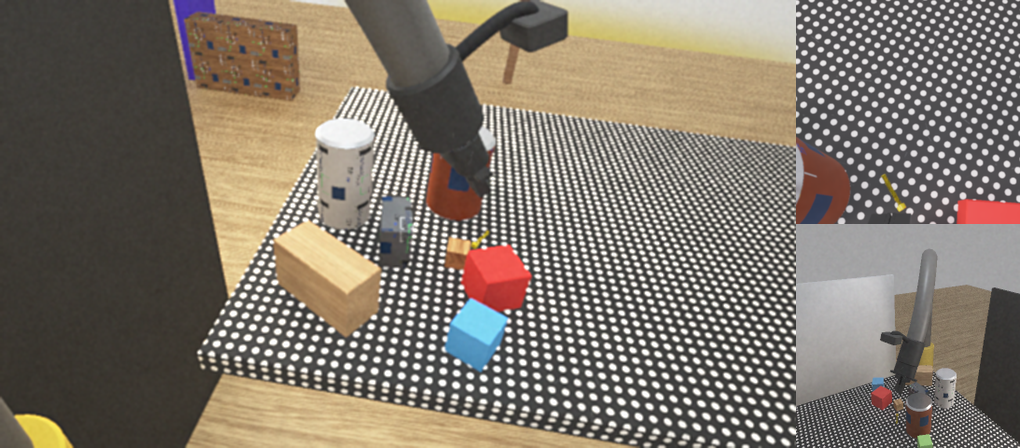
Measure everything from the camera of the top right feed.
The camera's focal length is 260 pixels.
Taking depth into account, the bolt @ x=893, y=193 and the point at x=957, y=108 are 109 mm apart.
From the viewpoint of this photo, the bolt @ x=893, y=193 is 238 mm away.
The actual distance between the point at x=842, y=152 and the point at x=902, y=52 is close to 129 mm.
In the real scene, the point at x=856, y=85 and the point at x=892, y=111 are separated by 50 mm, point to point.
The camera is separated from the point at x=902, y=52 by 300 mm.
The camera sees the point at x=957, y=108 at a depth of 272 mm.
